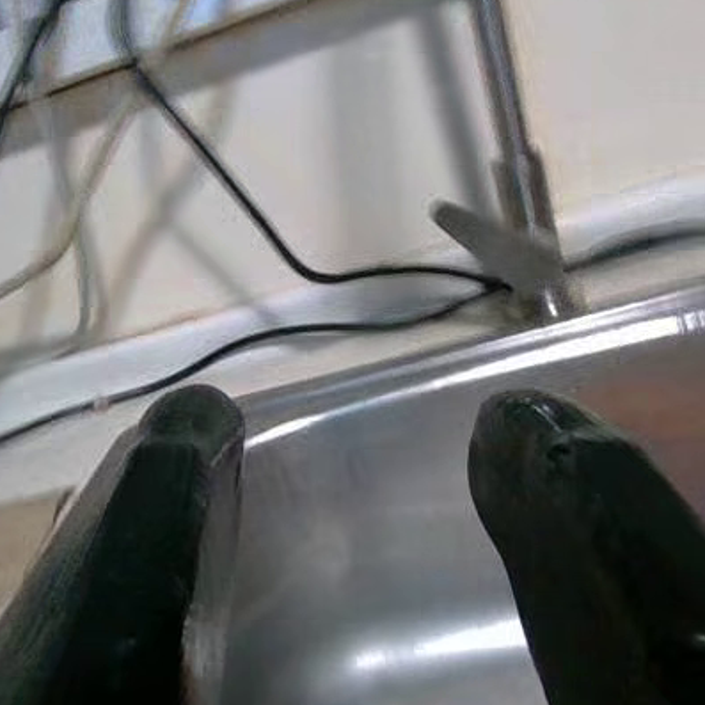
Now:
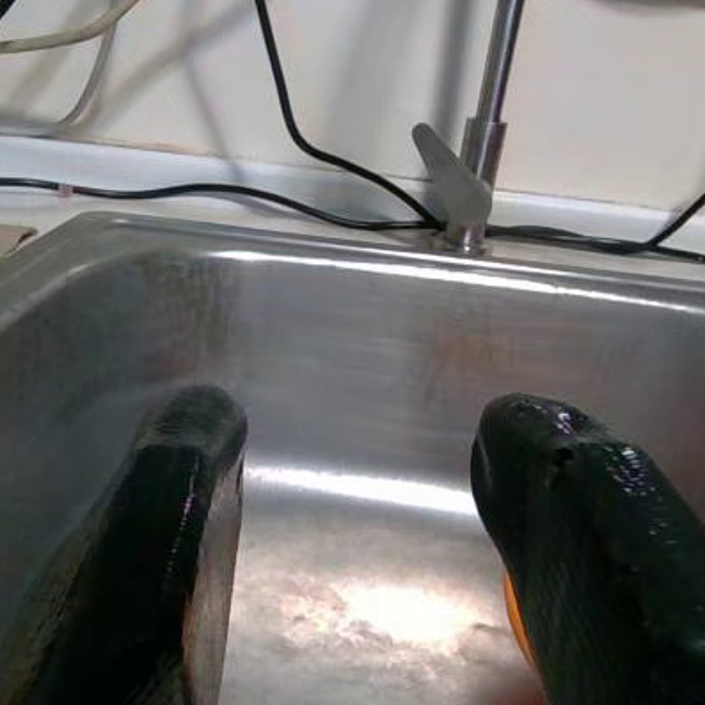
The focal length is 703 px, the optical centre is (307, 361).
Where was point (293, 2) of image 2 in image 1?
[252, 118]
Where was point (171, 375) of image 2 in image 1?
[270, 584]
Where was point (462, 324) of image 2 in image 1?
[582, 403]
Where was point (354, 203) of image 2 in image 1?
[404, 296]
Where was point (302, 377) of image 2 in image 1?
[418, 527]
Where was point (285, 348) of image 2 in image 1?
[385, 505]
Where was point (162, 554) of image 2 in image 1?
on the gripper
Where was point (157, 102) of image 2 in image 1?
[158, 275]
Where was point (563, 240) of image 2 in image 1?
[667, 240]
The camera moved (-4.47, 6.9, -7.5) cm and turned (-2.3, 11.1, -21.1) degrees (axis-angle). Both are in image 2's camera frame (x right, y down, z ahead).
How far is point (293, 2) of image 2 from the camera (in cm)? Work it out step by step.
In image 1: (252, 118)
Lens distortion: small
Corrected for the turn = (252, 118) rotated by (2.3, -11.1, 21.1) degrees = (214, 52)
Parallax in x = 214 − 293 = -79 px
Pixels from centre = 214 − 307 = -93 px
Depth = (focal length × move right − pixels from centre × move ahead) / parallax = (703 × (-4.47) − (-93) × (-7.5)) / (-79) = (-3142.41 − 697.5) / (-79) = -3839.91 / (-79) = 48.6 cm
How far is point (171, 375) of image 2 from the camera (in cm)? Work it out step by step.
In image 1: (270, 584)
Lens distortion: small
Corrected for the turn = (270, 584) rotated by (2.3, -11.1, 21.1) degrees = (58, 508)
Parallax in y = 508 − 375 = 133 px
Pixels from centre = 508 − 361 = 147 px
Depth = (focal length × move down − pixels from centre × move ahead) / parallax = (703 × 6.9 − 147 × (-7.5)) / 133 = (4850.7 − (-1102.5)) / 133 = 5953.2 / 133 = 44.8 cm
